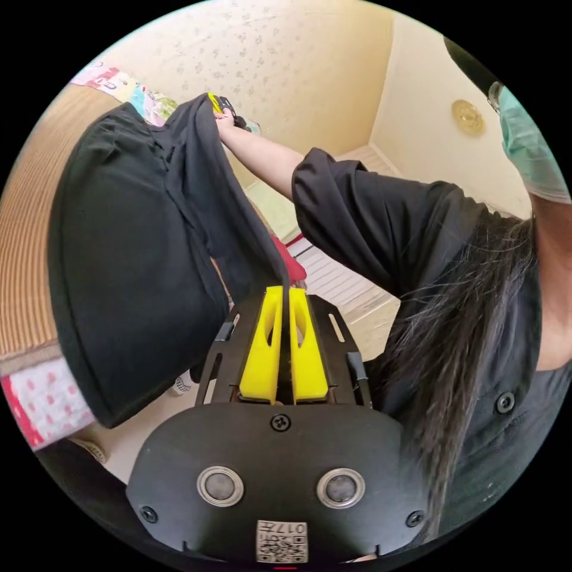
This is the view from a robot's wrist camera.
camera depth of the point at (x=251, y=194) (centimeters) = 199.4
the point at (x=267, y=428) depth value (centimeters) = 4.4
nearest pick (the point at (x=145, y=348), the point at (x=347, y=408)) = point at (x=347, y=408)
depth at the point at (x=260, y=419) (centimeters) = 4.6
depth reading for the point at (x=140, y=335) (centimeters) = 13.6
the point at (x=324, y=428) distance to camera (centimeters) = 4.4
